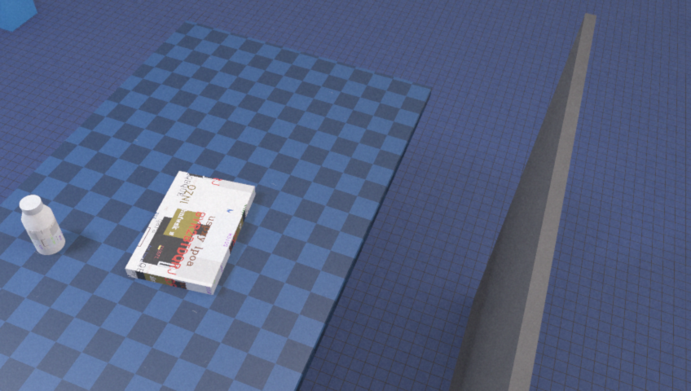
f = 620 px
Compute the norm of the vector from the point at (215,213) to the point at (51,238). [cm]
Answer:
Around 26 centimetres.
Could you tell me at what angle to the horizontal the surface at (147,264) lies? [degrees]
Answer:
Around 0°.
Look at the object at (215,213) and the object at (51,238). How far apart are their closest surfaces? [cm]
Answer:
Around 13 centimetres.
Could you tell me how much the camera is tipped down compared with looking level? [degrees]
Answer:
Around 48°.
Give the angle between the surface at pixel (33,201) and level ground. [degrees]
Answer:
Around 0°.
